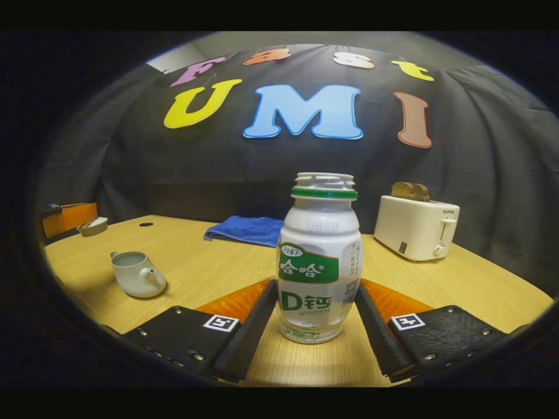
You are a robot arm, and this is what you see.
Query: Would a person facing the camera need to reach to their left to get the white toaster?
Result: Yes
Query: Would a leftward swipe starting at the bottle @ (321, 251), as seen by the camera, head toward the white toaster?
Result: No
